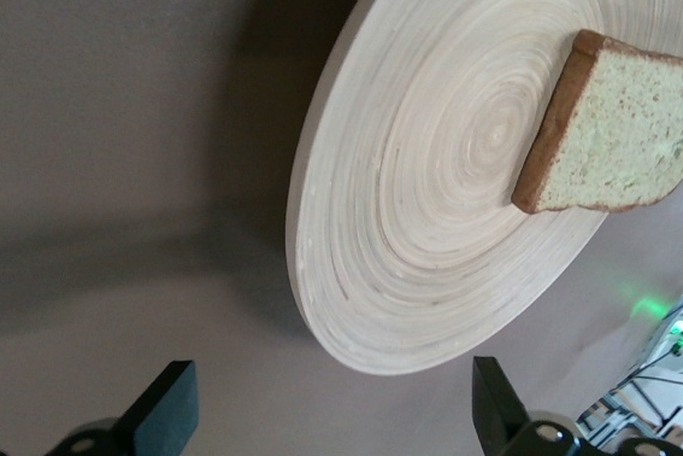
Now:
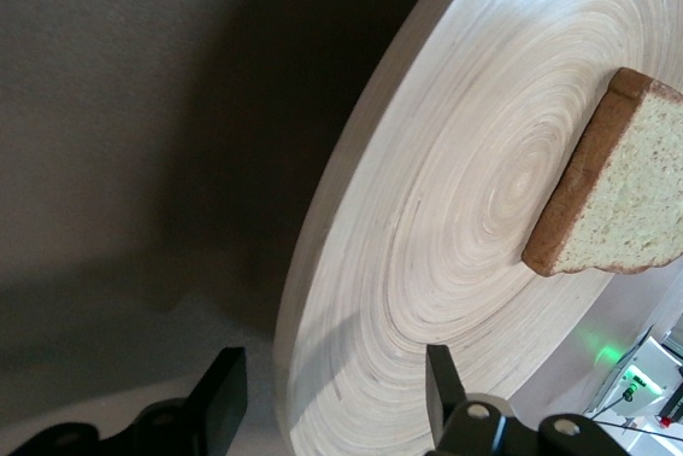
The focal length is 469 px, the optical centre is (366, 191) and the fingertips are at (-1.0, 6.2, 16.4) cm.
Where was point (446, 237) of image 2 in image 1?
[430, 179]
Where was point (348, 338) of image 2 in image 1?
[349, 252]
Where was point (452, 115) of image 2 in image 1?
[414, 79]
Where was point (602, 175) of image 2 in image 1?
[571, 124]
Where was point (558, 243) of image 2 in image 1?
[538, 184]
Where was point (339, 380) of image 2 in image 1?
[344, 284]
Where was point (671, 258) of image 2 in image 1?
[658, 198]
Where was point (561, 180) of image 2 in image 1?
[540, 131]
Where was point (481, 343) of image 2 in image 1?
[479, 273]
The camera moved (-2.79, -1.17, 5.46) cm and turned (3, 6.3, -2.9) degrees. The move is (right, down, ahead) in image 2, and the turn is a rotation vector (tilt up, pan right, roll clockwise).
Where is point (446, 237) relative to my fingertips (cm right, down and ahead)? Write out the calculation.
In image 1: (430, 179)
Lens distortion: small
With the camera's turn undone = (430, 179) rotated by (-3, -6.3, 2.9) degrees = (378, 206)
Shift in x = 378 - 446 = -68 px
Pixels from centre = 378 - 366 = 12 px
Depth = (focal length * move right - pixels from centre * move ahead) / shift = (469 * (-2.79) - 12 * 5.46) / (-68) = (-1308.51 - 65.52) / (-68) = -1374.03 / (-68) = 20.2 cm
Right of the camera = (x - centre x) * depth / focal length = (446 - 366) * 20.2 / 469 = 3.4 cm
Down from the camera = (y - centre y) * depth / focal length = (237 - 191) * 20.2 / 469 = 2.0 cm
Offset = (right, down, depth) - fingertips = (3.4, 2.0, 20.2) - (-1.0, 6.2, 16.4) = (4.4, -4.2, 3.8) cm
Between the fingers? no
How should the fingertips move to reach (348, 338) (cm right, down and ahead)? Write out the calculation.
In image 1: (349, 252)
Lens distortion: small
With the camera's turn undone = (349, 252) rotated by (-3, -6.3, 2.9) degrees = (293, 276)
Shift in y = 276 - 338 = -62 px
Pixels from centre = 276 - 191 = 85 px
Depth = (focal length * move down - pixels from centre * move ahead) / shift = (469 * (-1.17) - 85 * 5.46) / (-62) = (-548.73 - 464.1) / (-62) = -1012.83 / (-62) = 16.3 cm
Right of the camera = (x - centre x) * depth / focal length = (348 - 366) * 16.3 / 469 = -0.6 cm
Down from the camera = (y - centre y) * depth / focal length = (338 - 191) * 16.3 / 469 = 5.1 cm
Offset = (right, down, depth) - fingertips = (-0.6, 5.1, 16.3) - (-1.0, 6.2, 16.4) = (0.4, -1.1, -0.1) cm
Between the fingers? maybe
